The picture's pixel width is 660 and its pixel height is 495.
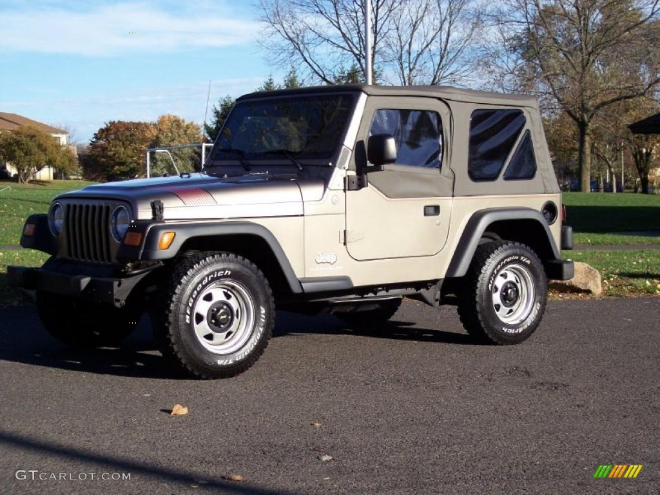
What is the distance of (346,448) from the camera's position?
4.81 meters

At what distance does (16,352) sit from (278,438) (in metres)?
3.21

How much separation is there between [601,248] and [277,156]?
41.1ft

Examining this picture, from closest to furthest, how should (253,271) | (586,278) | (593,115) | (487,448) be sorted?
(487,448), (253,271), (586,278), (593,115)

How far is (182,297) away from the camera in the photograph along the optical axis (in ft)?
19.9

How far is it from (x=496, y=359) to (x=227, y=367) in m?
2.24

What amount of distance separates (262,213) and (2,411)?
217cm

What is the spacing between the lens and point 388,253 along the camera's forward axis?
7098 millimetres

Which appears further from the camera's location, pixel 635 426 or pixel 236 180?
pixel 236 180

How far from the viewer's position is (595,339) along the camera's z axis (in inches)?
319

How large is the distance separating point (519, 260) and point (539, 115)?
4.91 feet

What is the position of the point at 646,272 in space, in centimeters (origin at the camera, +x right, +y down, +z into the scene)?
(449, 35, 1291)

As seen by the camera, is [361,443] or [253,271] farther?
[253,271]

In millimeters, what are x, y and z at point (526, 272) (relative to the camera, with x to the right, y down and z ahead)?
(1723, 217, 7957)

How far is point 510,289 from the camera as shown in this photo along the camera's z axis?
7883 millimetres

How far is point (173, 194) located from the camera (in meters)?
6.21

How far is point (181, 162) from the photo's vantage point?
32.8 metres

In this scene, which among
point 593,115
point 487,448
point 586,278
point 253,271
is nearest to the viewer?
point 487,448

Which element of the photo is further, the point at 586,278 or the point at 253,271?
the point at 586,278

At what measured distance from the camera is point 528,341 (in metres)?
8.02

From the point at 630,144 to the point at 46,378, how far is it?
201 feet

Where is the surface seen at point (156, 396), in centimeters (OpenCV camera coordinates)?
(-111, 96, 584)

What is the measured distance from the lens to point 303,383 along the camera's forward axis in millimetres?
6305
